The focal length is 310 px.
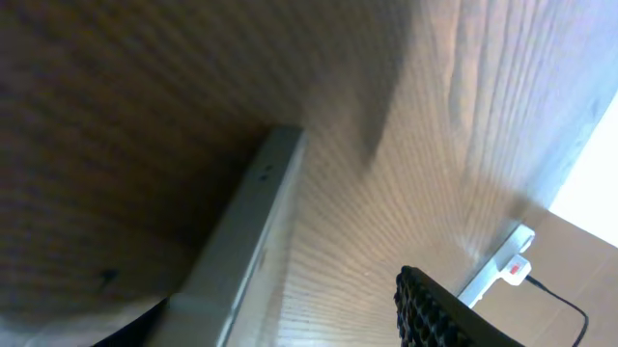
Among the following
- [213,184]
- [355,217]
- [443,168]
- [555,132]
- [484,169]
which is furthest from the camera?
[555,132]

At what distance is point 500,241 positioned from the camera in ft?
1.820

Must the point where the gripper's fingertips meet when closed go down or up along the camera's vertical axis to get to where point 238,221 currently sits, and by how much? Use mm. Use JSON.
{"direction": "up", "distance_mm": 25}

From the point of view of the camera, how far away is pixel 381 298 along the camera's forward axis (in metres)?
0.240

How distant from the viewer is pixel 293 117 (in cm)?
8.1

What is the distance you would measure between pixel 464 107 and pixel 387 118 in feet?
0.195

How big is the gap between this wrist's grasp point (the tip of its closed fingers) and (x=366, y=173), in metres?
0.048

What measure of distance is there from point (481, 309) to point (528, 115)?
889mm

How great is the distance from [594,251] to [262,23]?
1.155m

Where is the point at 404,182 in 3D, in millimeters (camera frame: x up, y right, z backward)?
(-4, 43, -147)

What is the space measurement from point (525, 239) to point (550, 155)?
25.2cm

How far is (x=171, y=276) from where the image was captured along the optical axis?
0.274 feet

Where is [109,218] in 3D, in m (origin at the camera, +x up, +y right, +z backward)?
(-0.009, -0.041, -0.063)

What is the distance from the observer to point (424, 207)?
18.6 cm

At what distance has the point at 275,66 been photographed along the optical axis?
0.069 m

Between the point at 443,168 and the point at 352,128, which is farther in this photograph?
the point at 443,168

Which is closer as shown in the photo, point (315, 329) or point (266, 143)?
point (266, 143)

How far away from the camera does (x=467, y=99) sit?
14.4 centimetres

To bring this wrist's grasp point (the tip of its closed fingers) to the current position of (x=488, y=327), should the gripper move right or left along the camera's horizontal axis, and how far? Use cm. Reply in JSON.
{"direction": "right", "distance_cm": 3.6}

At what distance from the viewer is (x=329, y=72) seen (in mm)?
81

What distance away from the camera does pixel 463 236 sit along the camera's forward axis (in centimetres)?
30.8

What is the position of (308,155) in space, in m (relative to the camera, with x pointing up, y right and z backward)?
(0.005, -0.001, -0.093)

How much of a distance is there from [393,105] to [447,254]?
249mm

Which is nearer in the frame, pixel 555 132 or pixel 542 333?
pixel 555 132

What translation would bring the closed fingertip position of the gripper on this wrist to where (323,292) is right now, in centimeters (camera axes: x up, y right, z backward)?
(-2.7, 0.7, -6.4)

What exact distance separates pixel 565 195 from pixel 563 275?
0.748ft

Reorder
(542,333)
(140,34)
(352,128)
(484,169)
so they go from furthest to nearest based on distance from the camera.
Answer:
1. (542,333)
2. (484,169)
3. (352,128)
4. (140,34)
